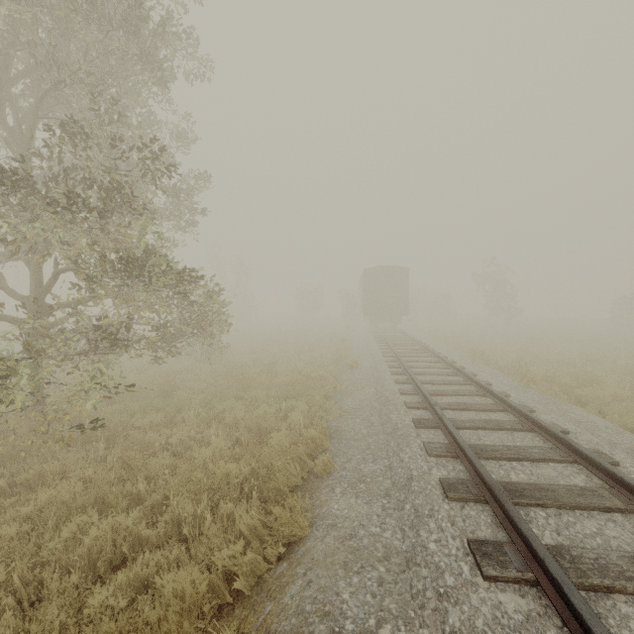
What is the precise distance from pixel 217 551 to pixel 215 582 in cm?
33

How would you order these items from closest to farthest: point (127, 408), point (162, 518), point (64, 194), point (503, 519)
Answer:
point (503, 519), point (162, 518), point (64, 194), point (127, 408)

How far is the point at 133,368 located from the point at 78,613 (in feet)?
39.4

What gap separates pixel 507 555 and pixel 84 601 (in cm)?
409

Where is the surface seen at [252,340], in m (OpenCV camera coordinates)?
(-4.57, 1.64, 22.33)

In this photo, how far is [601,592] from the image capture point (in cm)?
244

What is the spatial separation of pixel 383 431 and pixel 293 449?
1.80m

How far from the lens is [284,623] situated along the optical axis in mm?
2494

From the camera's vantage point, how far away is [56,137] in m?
8.78

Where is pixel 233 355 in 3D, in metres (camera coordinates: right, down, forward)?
(-3.96, 1.80, 14.99)

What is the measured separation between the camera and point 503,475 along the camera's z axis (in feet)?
13.4

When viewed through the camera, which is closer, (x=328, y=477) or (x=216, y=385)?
(x=328, y=477)

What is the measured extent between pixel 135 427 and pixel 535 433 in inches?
320

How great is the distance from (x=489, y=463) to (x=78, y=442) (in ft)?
25.5

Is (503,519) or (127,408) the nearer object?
(503,519)

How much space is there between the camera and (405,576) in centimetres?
280

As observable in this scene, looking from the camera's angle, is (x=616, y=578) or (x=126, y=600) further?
(x=126, y=600)

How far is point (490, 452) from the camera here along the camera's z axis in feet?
15.2

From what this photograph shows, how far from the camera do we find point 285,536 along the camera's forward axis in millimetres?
3480

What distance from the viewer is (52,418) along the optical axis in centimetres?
502

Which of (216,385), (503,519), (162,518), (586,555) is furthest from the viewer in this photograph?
(216,385)

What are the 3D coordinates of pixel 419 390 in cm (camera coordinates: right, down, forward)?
(250, 180, 772)

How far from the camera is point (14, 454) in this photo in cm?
530
